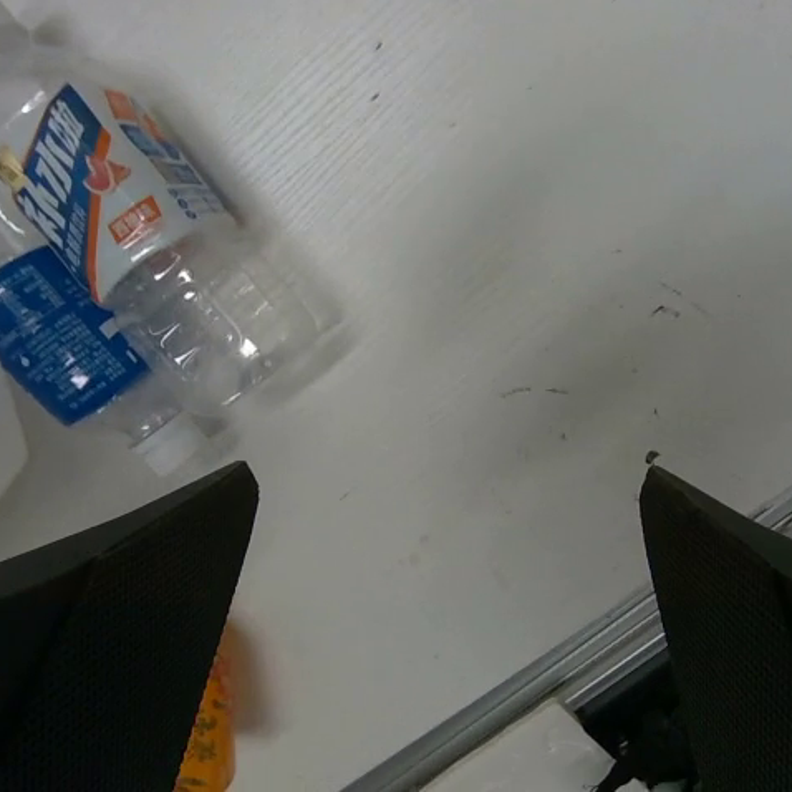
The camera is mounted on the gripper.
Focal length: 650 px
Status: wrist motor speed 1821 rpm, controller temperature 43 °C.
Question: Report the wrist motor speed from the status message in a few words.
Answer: 1821 rpm

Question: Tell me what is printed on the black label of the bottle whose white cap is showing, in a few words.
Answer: Its label is blue, not black.

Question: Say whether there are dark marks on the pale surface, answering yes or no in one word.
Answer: Yes

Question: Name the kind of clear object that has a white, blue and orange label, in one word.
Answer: Bottle

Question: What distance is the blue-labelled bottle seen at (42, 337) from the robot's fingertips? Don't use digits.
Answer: nine inches

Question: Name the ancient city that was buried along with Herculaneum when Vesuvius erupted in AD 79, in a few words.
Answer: Pompeii

